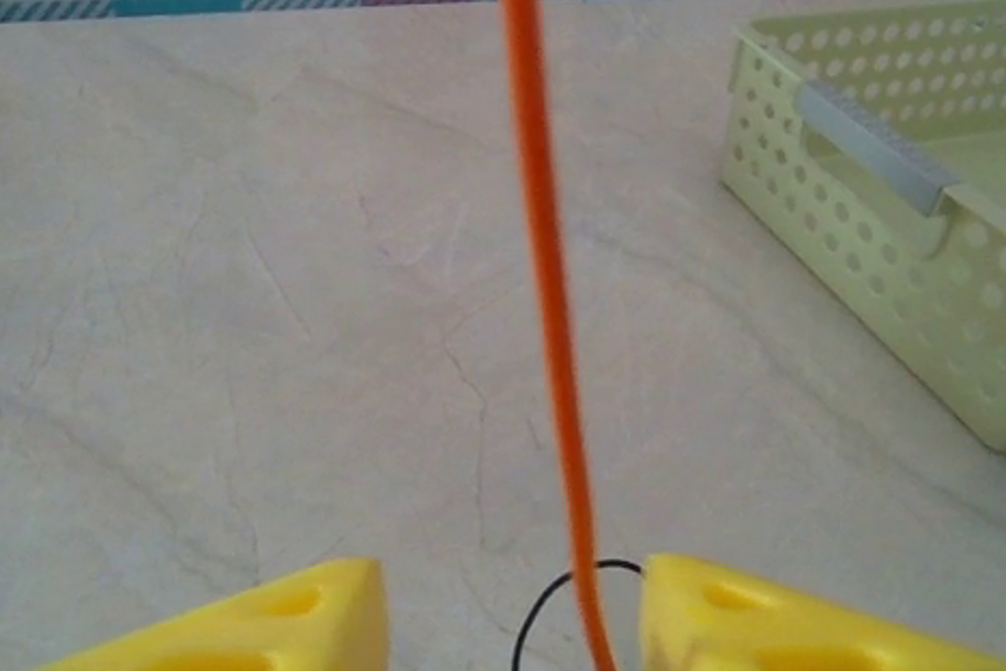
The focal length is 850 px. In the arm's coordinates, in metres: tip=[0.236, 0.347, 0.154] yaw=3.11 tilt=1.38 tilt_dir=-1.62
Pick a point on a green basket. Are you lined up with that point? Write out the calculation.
Green basket: pixel (983, 216)
Going straight down, the gripper lands: below the picture
Gap right in the picture ≈ 0.159 m
Gap up in the picture ≈ 0.175 m
Picture right, in the arm's axes = (cos(yaw), sin(yaw)) = (cos(3.11), sin(3.11)) = (-1.000, 0.032)
Picture up, in the arm's axes = (-sin(yaw), cos(yaw)) = (-0.032, -1.000)
Move = gap right * picture right + gap up * picture up = 0.159 * (-1.000, 0.032) + 0.175 * (-0.032, -1.000) = (-0.165, -0.170) m
Goal = tip + move = (0.236, 0.347) + (-0.165, -0.170) = (0.071, 0.177) m
Length of the move = sqrt((-0.165)^2 + (-0.170)^2) = 0.237 m
Lined up (within 0.02 m)? 0.237 >= 0.02, so no
